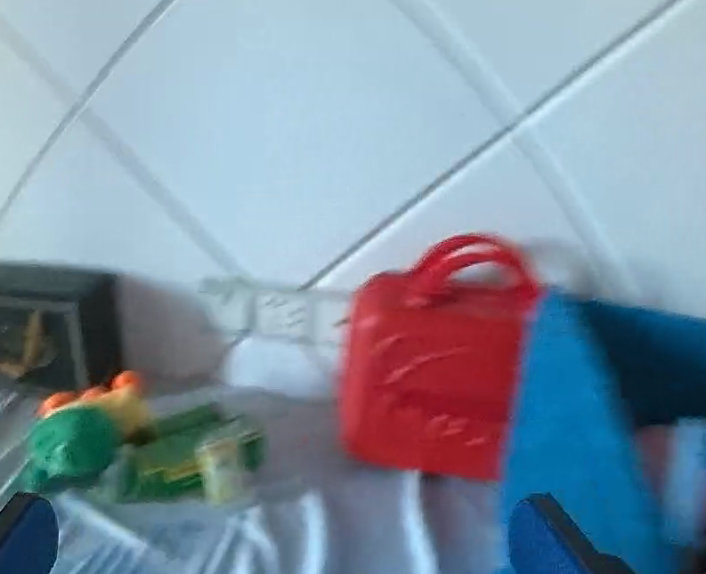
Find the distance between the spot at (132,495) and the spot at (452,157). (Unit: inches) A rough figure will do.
23 in

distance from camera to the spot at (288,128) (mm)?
699 mm

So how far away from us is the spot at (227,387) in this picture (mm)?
855 mm

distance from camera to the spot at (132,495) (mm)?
597 mm

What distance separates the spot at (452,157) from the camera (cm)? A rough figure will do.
70 cm

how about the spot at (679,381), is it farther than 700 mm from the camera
No

